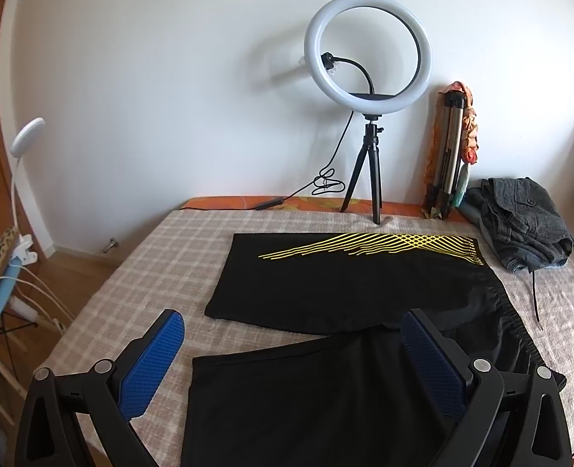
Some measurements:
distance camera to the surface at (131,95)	577mm
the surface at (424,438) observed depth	169mm
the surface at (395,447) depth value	168mm
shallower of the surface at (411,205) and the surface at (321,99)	the surface at (321,99)
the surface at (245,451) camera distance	182mm
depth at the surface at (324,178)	627mm
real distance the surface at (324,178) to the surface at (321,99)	196mm
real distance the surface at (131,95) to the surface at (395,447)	925mm
